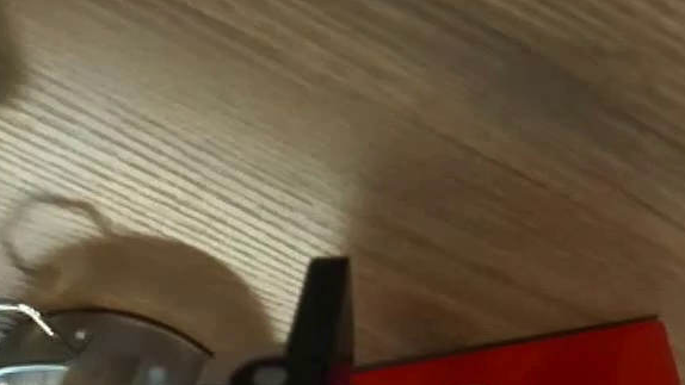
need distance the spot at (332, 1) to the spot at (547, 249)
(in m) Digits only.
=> 0.097
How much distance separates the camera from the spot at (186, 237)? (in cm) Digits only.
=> 27.5
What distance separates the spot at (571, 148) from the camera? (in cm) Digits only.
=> 23.5
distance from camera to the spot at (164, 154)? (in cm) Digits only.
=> 25.8
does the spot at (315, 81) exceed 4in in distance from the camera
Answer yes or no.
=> Yes
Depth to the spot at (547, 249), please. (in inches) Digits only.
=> 10.1
